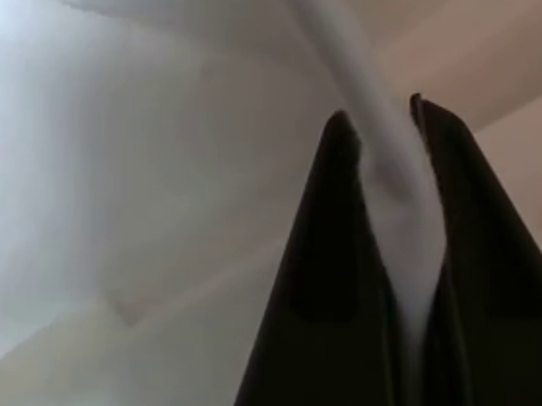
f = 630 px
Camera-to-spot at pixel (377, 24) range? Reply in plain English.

Measured from the camera, the spot at pixel (377, 24) is 62.4 cm away.

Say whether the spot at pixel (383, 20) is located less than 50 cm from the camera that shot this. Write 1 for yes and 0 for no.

0

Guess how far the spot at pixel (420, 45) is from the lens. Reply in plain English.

The depth of the spot at pixel (420, 45) is 62.9 cm.

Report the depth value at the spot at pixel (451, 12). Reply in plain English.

The z-distance from the camera to the spot at pixel (451, 12) is 58.4 cm.

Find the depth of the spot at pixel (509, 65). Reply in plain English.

The camera's distance to the spot at pixel (509, 65) comes out to 59.7 cm.

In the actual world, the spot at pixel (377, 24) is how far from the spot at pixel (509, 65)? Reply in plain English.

The distance from the spot at pixel (377, 24) to the spot at pixel (509, 65) is 14.0 cm.

